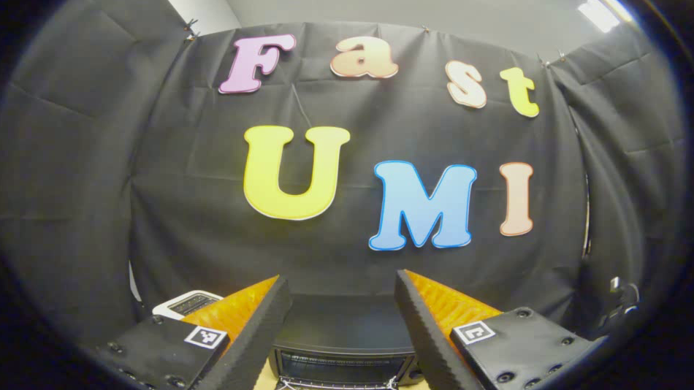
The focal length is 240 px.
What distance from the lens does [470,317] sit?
8.3 centimetres

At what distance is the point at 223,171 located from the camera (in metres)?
0.71

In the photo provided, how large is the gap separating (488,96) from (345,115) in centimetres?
62.4

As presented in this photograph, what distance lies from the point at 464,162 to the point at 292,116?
2.083ft

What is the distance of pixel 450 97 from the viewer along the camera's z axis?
768 millimetres

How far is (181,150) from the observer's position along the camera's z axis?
2.350 feet

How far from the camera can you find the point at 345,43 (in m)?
0.77

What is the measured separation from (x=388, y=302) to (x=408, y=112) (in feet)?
2.42

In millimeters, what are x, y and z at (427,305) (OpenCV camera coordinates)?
(41, 65, 102)

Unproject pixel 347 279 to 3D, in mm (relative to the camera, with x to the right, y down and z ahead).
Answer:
(3, 302, 694)

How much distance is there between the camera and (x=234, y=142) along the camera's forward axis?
73.2 centimetres

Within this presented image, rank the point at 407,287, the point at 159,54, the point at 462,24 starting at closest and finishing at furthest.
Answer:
the point at 407,287 → the point at 159,54 → the point at 462,24

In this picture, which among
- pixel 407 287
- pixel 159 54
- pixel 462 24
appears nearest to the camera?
pixel 407 287

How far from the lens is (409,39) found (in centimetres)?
76.8

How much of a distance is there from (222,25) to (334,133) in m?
2.35

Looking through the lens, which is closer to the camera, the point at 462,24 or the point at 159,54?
the point at 159,54

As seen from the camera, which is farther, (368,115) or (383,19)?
(383,19)

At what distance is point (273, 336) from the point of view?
0.10 meters

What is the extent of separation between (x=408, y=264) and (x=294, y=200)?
42.6cm

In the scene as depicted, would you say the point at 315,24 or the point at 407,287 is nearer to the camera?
the point at 407,287

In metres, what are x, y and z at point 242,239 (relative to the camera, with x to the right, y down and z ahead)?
(-0.337, 0.172, 0.695)

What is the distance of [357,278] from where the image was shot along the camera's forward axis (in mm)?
695
